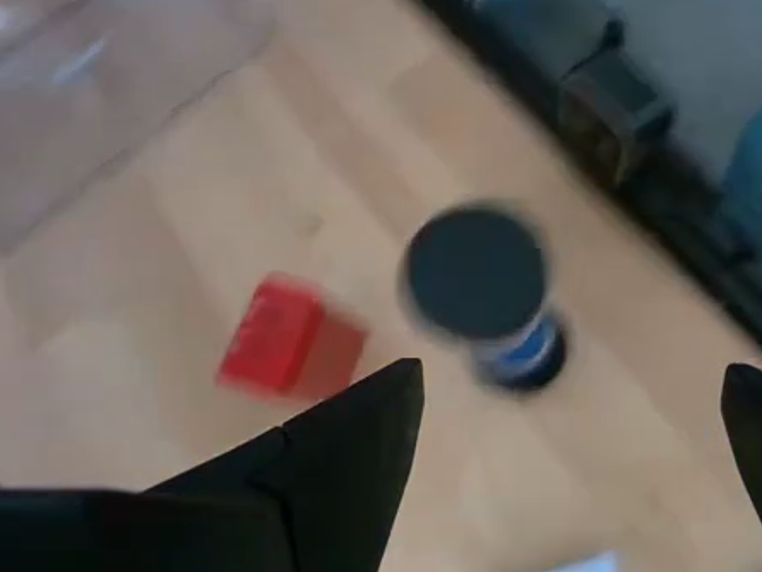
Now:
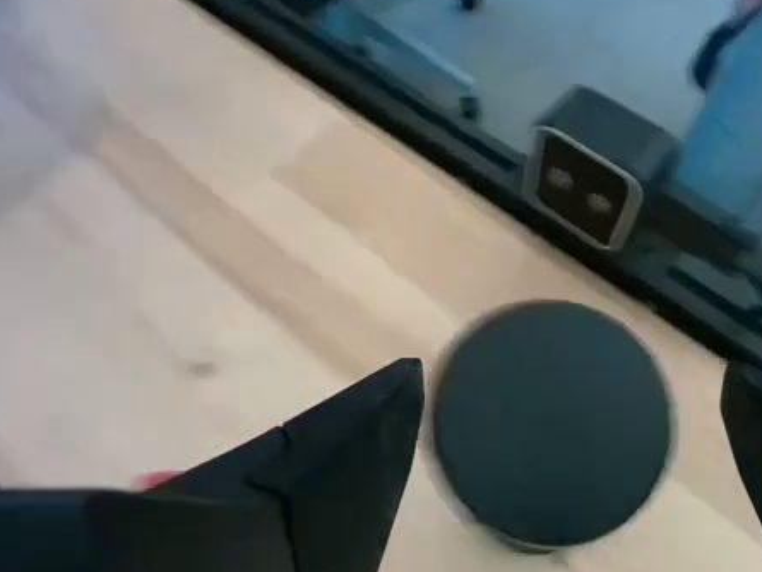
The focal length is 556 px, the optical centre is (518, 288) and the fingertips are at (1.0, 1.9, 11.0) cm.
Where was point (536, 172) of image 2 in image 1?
[566, 116]
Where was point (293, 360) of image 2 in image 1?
[369, 231]
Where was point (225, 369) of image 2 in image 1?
[325, 231]
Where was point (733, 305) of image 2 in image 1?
[716, 249]
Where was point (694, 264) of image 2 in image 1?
[689, 212]
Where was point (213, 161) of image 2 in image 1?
[340, 76]
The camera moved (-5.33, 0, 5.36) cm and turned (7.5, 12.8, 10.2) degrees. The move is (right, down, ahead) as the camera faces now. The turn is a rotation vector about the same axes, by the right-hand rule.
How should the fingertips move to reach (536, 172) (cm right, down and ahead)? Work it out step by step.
In image 1: (566, 116)
Lens distortion: small
With the camera's turn undone = (566, 116) rotated by (-7.5, -12.8, -10.2) degrees = (418, 197)
Shift in x = 418 - 536 = -118 px
Pixels from centre = 418 - 518 = -100 px
Depth = (focal length · move right - pixels from centre · move ahead) / shift = (556 · (-5.33) - (-100) · 5.36) / (-118) = (-2963.48 - (-536)) / (-118) = -2427.48 / (-118) = 20.6 cm
Right of the camera = (x - centre x) · depth / focal length = (536 - 518) · 20.6 / 556 = 0.7 cm
Down from the camera = (y - centre y) · depth / focal length = (172 - 288) · 20.6 / 556 = -4.3 cm
Offset = (right, down, depth) - fingertips = (0.7, -4.3, 20.6) - (1.0, 1.9, 11.0) = (-0.3, -6.2, 9.6) cm
Would the fingertips close on that exact spot? no
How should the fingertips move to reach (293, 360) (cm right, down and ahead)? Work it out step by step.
In image 1: (369, 231)
Lens distortion: small
With the camera's turn undone = (369, 231) rotated by (-7.5, -12.8, -10.2) degrees = (224, 344)
Shift in x = 224 - 293 = -69 px
Pixels from centre = 224 - 518 = -294 px
Depth = (focal length · move right - pixels from centre · move ahead) / shift = (556 · (-5.33) - (-294) · 5.36) / (-69) = (-2963.48 - (-1575.84)) / (-69) = -1387.64 / (-69) = 20.1 cm
Right of the camera = (x - centre x) · depth / focal length = (293 - 518) · 20.1 / 556 = -8.1 cm
Down from the camera = (y - centre y) · depth / focal length = (360 - 288) · 20.1 / 556 = 2.6 cm
Offset = (right, down, depth) - fingertips = (-8.1, 2.6, 20.1) - (1.0, 1.9, 11.0) = (-9.1, 0.7, 9.1) cm
Would the fingertips close on that exact spot? no
